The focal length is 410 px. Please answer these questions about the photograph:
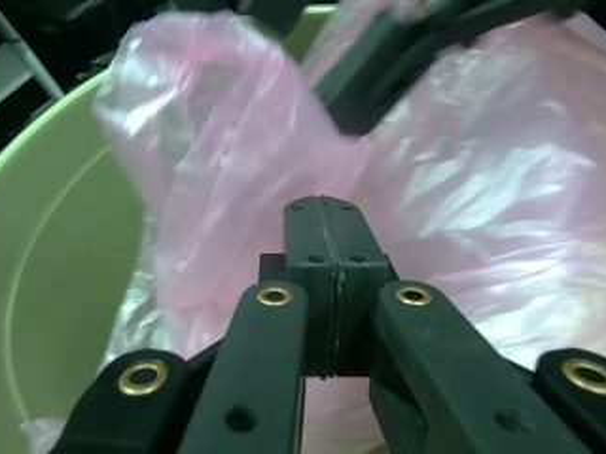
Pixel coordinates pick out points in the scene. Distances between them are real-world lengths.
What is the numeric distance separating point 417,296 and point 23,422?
13.7 cm

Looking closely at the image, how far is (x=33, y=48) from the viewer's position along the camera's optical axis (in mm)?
1725

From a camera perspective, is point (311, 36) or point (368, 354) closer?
point (368, 354)

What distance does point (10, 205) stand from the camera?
174mm

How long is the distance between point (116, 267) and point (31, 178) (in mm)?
64

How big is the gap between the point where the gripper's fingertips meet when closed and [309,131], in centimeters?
3.2

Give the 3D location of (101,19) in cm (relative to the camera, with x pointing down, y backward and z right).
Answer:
(-83.8, -161.5, -81.5)

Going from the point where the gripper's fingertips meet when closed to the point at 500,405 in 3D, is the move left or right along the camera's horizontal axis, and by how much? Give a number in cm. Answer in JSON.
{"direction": "right", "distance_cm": 1.9}

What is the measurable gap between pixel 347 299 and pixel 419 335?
0.066ft

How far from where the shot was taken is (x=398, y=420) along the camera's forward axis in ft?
0.226

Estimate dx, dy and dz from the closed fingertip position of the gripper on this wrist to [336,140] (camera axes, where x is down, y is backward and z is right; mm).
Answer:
(-28, -12, 5)

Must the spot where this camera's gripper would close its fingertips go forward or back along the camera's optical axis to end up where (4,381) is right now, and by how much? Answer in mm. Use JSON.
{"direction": "forward", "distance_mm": 27}

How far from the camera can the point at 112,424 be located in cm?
4.9

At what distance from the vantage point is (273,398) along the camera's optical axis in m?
0.052

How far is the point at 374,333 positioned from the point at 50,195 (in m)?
0.178

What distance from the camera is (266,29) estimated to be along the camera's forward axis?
6.65 inches

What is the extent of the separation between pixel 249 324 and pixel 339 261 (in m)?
0.024

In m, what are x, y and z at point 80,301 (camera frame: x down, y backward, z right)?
(0.037, -0.198, -0.110)

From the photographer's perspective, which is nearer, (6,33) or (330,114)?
(330,114)

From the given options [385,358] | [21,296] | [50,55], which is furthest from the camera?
[50,55]

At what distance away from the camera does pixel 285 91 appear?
0.120 metres

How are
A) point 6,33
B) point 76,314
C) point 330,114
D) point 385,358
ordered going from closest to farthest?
point 385,358, point 330,114, point 76,314, point 6,33

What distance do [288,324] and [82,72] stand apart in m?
2.354

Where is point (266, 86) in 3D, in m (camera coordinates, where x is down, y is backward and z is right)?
(-0.041, -0.120, -0.011)

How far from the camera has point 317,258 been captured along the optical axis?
0.085 metres

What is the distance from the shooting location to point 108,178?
217 mm
